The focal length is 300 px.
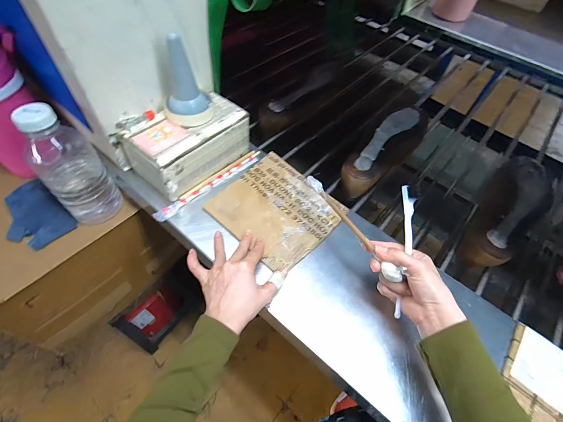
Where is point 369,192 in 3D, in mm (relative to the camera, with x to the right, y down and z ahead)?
(185, -39, 623)

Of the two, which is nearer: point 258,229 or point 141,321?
point 258,229

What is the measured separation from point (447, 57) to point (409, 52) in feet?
0.451

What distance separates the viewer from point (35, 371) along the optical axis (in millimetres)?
1038

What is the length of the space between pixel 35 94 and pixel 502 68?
133.9 cm

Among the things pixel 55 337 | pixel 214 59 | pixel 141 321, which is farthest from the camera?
pixel 141 321

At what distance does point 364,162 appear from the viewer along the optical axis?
0.598 metres

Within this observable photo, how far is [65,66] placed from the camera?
0.405 m

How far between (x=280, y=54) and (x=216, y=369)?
904 mm

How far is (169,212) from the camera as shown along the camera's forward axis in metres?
0.499

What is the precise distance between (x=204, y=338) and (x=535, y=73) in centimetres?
127.6

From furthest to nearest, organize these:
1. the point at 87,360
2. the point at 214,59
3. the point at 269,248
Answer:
the point at 87,360 > the point at 214,59 > the point at 269,248

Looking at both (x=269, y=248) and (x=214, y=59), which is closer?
(x=269, y=248)

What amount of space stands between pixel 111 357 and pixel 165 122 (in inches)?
37.83

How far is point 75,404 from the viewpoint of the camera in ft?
3.301

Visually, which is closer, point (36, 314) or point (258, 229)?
point (258, 229)

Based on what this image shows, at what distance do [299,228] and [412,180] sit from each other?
41.36 inches

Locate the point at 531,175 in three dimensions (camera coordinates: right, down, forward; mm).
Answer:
(504, -72, 597)

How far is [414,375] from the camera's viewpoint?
38.9 cm

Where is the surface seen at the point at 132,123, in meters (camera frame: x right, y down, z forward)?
(-0.252, -0.148, 0.499)

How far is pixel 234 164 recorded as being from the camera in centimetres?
57.9

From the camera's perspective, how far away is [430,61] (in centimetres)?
113.9

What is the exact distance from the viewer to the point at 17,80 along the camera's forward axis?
52.4 centimetres
